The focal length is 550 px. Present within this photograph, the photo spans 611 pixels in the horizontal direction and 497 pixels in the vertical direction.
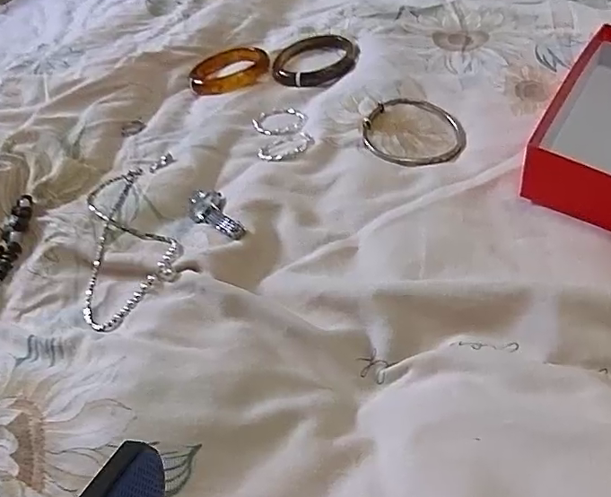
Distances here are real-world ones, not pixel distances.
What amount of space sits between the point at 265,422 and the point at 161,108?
1.087ft

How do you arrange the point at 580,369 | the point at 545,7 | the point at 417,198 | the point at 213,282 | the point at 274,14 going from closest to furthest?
the point at 580,369 < the point at 213,282 < the point at 417,198 < the point at 545,7 < the point at 274,14

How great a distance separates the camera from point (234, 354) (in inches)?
10.02

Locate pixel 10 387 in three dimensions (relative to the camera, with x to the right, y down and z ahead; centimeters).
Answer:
(-15.5, 6.7, 25.1)

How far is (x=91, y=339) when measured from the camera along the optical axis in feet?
0.90

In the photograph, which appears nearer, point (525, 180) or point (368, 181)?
point (525, 180)

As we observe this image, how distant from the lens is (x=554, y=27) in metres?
0.47

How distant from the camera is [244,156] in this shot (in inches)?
15.41

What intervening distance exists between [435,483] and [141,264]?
0.21 metres

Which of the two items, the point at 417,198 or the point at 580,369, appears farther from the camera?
the point at 417,198

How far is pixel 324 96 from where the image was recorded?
434 mm

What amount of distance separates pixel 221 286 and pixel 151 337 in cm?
4.6

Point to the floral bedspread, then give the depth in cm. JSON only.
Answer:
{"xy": [385, 377], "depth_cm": 24.1}

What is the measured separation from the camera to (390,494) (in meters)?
0.19

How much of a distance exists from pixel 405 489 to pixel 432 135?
25.1cm

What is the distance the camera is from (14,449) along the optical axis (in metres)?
0.22

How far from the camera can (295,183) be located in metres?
0.35

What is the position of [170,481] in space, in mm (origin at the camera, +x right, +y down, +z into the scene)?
(-57, 92, 205)
